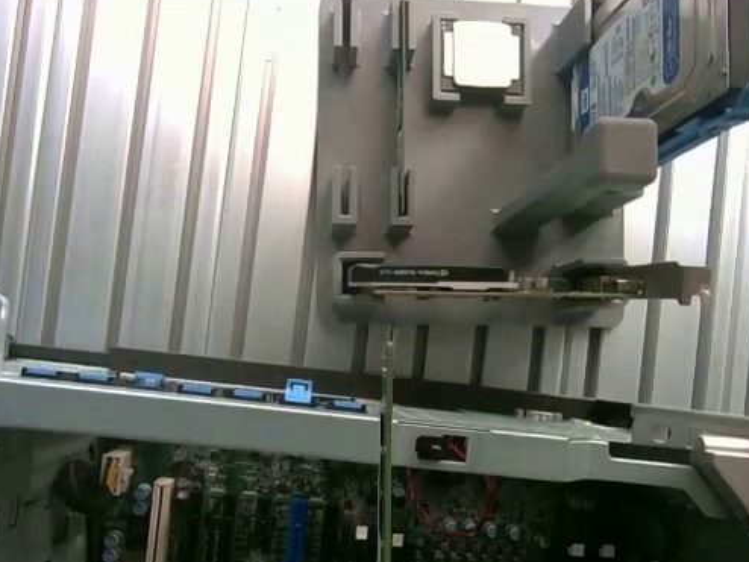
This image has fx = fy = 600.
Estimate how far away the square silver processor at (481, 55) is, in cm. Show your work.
Real size ≈ 5.1 cm
Endpoints: (443, 55), (520, 55)
Size in pixels = 520 − 443 = 77 px
Distance = focal length × real size / size in pixels = 600 × 5.1 / 77 = 39.7 cm
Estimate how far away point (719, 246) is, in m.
0.42
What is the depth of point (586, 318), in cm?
40.3
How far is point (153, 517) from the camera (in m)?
0.35
